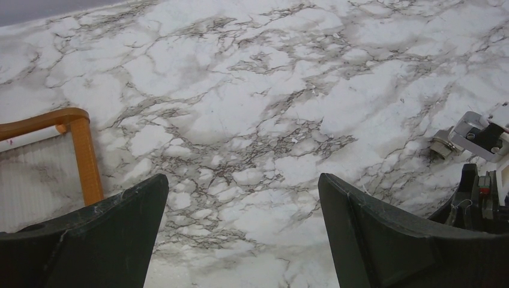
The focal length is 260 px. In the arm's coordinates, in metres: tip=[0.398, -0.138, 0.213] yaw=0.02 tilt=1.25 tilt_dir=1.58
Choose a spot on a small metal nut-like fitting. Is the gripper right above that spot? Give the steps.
Small metal nut-like fitting: pixel (442, 147)
Where the gripper would land: (243, 218)
Error right in the picture ≈ 0.269 m
Error up in the picture ≈ 0.090 m
Picture right, in the arm's axes = (cos(yaw), sin(yaw)) = (cos(0.02), sin(0.02)) = (1.000, 0.020)
Picture up, in the arm's axes = (-sin(yaw), cos(yaw)) = (-0.020, 1.000)
Move = error right × picture right + error up × picture up = 0.269 × (1.000, 0.020) + 0.090 × (-0.020, 1.000) = (0.267, 0.095) m
New position = tip + move = (0.398, -0.138) + (0.267, 0.095) = (0.665, -0.043) m
Length of the move = √(0.267² + 0.095²) = 0.283 m
Lined up (within 0.02 m)? 0.283 ≥ 0.02, so no
